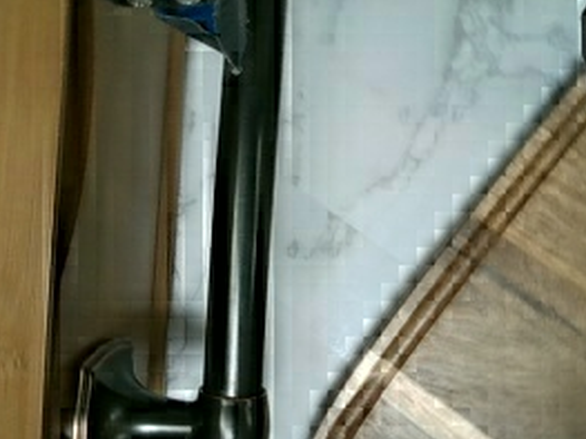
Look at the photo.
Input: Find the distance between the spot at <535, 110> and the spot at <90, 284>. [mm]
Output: 198mm
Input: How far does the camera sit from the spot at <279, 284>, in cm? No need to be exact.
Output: 32cm
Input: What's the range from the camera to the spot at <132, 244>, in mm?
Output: 268mm
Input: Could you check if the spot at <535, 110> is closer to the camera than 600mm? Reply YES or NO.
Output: YES
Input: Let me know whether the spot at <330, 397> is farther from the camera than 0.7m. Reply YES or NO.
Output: NO
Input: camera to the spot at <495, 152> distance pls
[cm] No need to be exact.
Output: 30cm
